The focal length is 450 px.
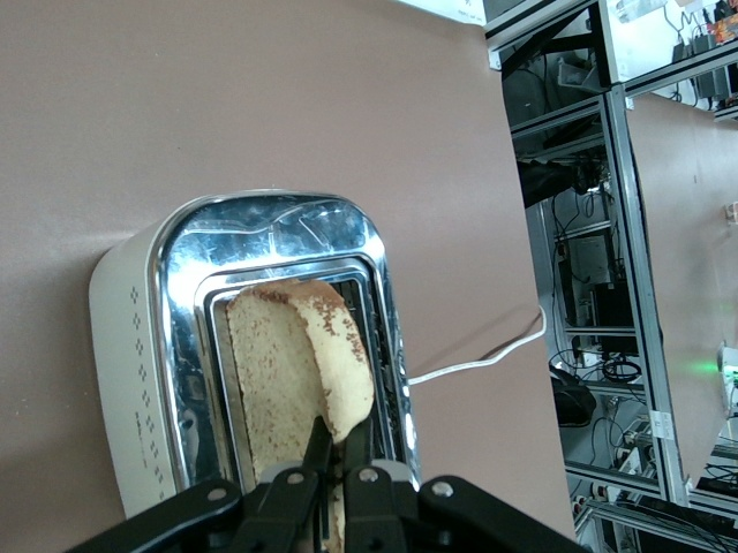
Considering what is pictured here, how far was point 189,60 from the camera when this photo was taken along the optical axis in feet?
1.328

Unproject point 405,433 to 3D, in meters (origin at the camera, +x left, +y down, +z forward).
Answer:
(-0.023, 0.105, 0.300)

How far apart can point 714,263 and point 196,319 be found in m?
2.055

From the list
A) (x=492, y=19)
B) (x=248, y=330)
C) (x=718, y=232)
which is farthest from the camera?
(x=718, y=232)

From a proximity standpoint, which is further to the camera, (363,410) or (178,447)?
(178,447)

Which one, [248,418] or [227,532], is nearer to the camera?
[227,532]

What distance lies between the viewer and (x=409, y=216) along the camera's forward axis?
1.917 feet

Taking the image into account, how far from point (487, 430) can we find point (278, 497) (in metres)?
0.603

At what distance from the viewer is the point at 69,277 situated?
1.079 ft

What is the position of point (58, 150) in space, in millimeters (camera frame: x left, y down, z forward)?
(235, -96, 331)

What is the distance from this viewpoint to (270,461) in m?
0.204

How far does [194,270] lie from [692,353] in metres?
1.635

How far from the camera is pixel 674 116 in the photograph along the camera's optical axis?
1.503 metres

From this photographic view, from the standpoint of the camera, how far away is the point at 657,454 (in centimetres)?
127.4

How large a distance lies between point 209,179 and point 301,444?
1.007ft

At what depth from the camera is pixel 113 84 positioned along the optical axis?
36.1 centimetres

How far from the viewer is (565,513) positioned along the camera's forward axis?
0.787 meters

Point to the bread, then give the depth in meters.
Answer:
(294,375), 0.164 meters
